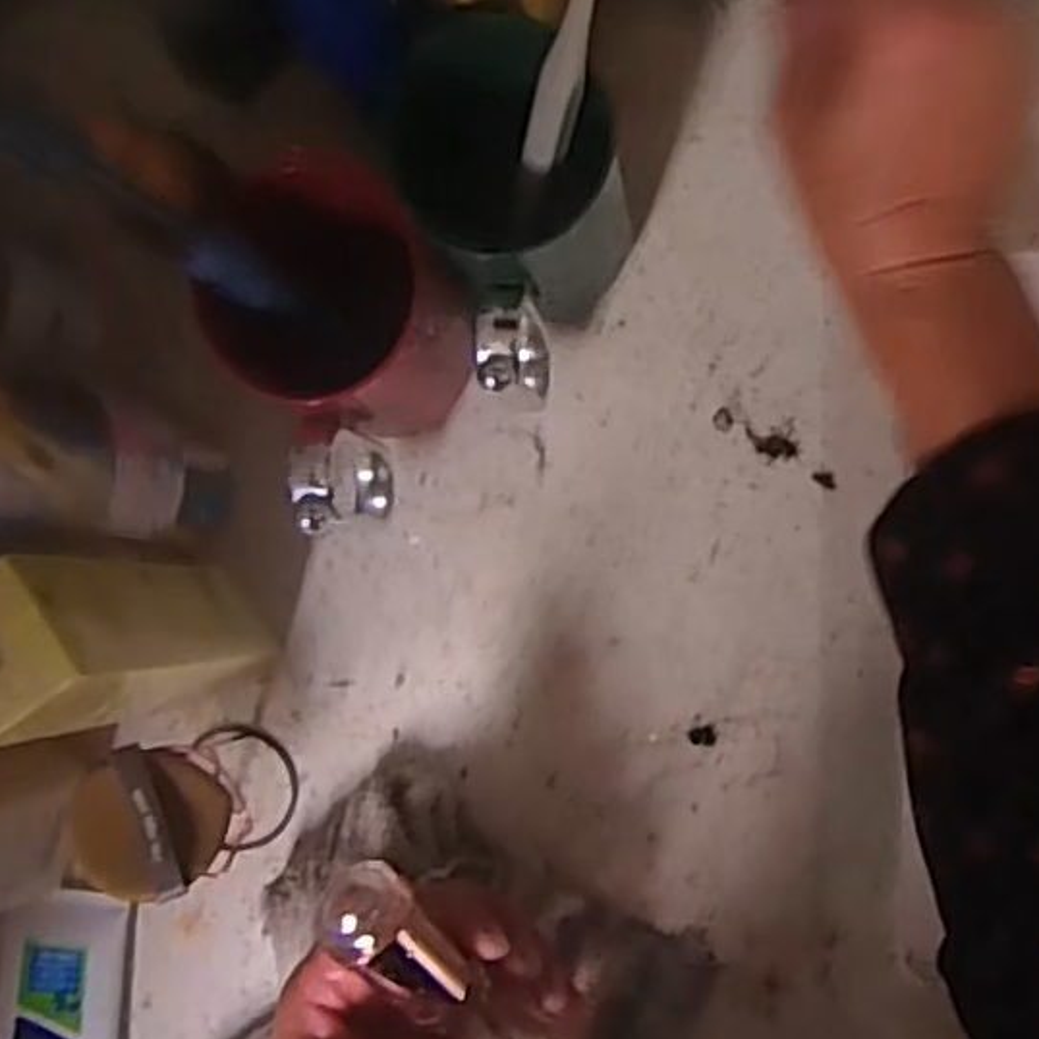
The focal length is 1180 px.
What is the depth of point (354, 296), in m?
0.376
